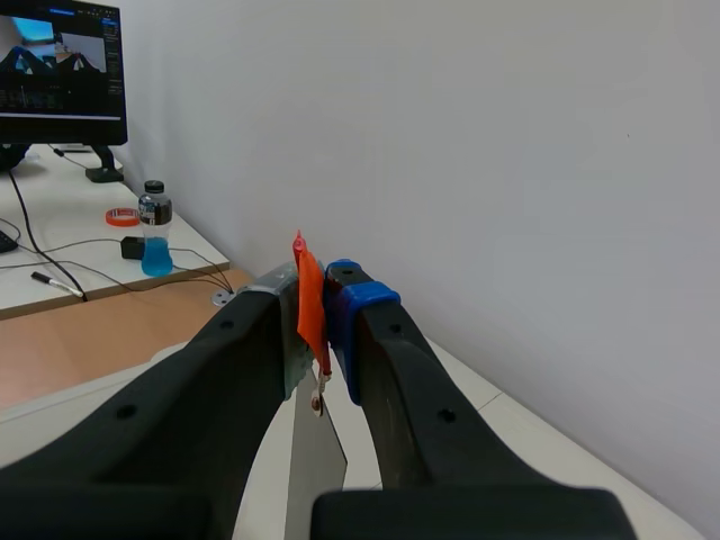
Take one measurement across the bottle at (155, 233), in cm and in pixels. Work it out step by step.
True size ~ 22.6 cm
Edge pixels: (154, 180), (156, 276)
Apparent size = sqrt((156 - 154)**2 + (276 - 180)**2) = 96 px
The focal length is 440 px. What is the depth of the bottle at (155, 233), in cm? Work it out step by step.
Distance = focal length * true size / apparent size = 440 * 22.6 / 96 = 103.6 cm
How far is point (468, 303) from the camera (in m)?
0.68
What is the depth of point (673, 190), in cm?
46.1
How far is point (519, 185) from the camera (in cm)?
57.9
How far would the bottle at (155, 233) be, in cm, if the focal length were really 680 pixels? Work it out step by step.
Distance = focal length * true size / apparent size = 680 * 22.6 / 96 = 160.1 cm
